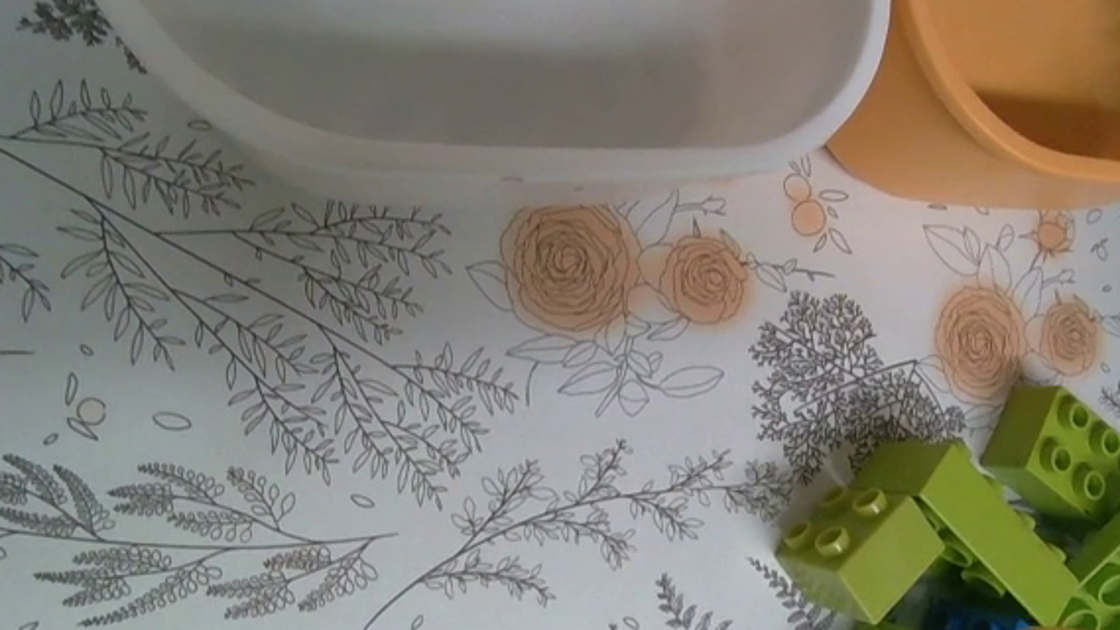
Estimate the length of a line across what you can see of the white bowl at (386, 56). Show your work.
True size ≈ 14.5 cm
Edges: (140, 58), (878, 58)
Size in the image = 878 − 140 = 738 px
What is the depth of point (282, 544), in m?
0.185
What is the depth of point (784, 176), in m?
0.239
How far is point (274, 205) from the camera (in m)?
0.189
